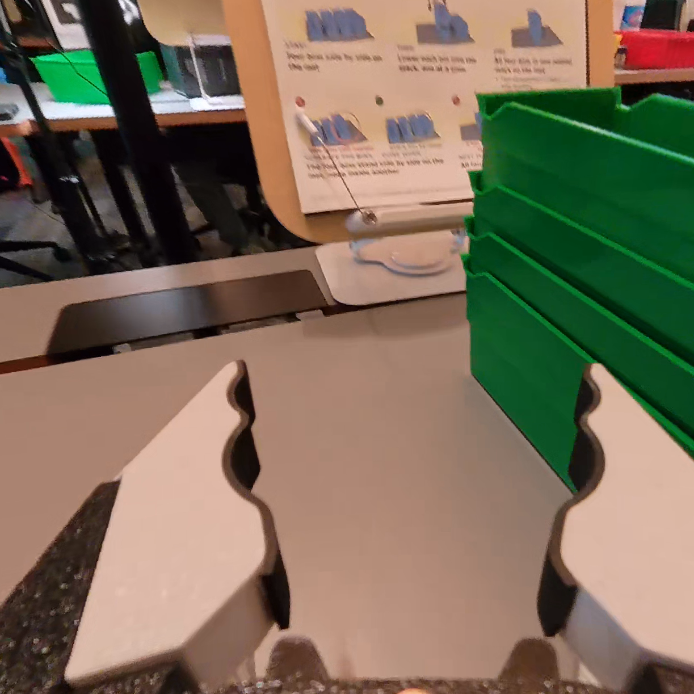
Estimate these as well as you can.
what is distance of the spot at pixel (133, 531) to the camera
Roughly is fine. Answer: 8 cm
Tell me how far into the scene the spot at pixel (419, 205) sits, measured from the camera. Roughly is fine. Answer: 40 cm
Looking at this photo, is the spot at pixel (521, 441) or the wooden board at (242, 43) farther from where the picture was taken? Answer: The wooden board at (242, 43)
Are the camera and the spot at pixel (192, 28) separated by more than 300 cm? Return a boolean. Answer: False
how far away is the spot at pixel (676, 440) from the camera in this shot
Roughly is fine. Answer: 17 cm
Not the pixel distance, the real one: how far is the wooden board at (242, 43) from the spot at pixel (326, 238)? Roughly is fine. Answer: 14 cm
